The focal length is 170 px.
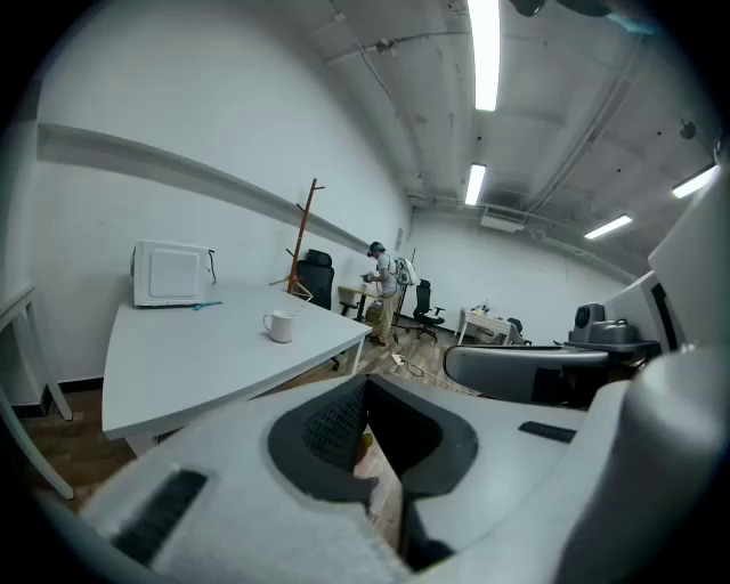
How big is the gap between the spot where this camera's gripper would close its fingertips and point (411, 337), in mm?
3458

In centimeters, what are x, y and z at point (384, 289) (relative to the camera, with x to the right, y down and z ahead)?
(27.6, -3.5, 243.5)

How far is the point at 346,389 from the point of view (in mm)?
85

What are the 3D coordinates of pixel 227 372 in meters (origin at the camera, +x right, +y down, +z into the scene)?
(-0.321, 0.188, 0.315)

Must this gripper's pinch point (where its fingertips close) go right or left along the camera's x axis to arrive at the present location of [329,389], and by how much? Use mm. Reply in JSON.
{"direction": "left", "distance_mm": 28}

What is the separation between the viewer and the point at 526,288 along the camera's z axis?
347.3cm

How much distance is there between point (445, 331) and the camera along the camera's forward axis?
4276 millimetres

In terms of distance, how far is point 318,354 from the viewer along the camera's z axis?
20.76 inches

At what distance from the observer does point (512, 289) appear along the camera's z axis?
11.930ft

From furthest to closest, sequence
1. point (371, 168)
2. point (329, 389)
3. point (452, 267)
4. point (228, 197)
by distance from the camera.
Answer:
point (452, 267)
point (371, 168)
point (228, 197)
point (329, 389)

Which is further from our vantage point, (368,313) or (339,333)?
(368,313)

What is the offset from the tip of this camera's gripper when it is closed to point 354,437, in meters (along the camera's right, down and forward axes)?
(-0.015, 0.032, -0.027)

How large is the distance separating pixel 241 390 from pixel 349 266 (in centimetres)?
254.8

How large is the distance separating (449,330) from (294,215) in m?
4.423

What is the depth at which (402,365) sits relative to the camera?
2.102m

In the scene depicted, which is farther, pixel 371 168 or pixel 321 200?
pixel 371 168

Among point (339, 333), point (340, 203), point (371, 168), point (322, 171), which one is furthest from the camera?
point (371, 168)

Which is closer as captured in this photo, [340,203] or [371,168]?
[340,203]

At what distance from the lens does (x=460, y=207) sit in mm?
3894

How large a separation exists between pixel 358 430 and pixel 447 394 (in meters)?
0.056

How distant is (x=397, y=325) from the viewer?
3.847 meters

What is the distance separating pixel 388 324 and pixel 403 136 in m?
2.917

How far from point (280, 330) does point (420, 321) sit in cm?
336.1

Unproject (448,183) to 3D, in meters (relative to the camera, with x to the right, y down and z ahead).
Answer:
(1.774, -2.321, 3.108)

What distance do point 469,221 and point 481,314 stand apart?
261.1cm

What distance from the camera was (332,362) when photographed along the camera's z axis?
187.4 centimetres

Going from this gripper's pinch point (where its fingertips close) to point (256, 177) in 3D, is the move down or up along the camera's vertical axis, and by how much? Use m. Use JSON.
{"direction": "up", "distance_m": 0.875}
